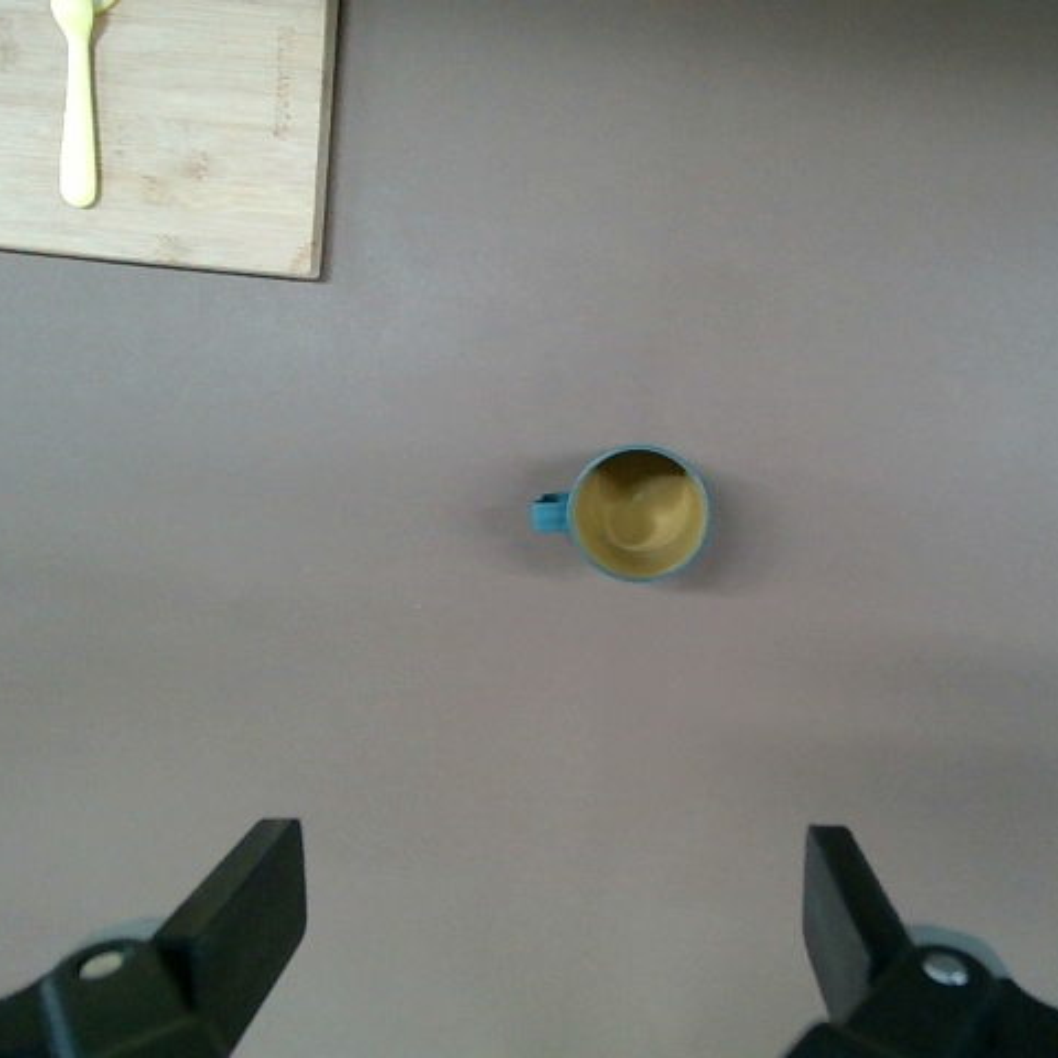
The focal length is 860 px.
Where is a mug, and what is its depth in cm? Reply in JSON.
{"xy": [638, 508], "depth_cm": 59.9}
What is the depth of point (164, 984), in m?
0.107
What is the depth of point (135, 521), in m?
0.620
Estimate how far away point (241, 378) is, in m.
0.602
